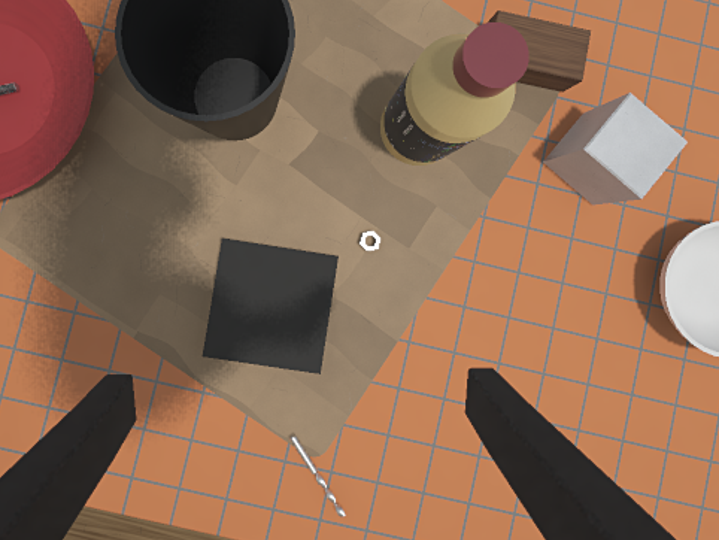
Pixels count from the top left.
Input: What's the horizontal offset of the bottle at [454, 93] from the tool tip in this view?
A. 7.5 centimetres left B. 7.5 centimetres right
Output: B.
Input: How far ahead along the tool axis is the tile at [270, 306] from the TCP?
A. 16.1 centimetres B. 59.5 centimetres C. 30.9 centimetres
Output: A.
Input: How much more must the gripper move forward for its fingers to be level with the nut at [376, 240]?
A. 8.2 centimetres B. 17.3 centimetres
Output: B.
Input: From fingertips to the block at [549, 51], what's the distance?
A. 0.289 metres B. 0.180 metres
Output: A.
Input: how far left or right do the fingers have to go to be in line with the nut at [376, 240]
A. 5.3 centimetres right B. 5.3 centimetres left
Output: A.
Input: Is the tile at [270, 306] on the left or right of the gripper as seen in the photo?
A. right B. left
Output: B.
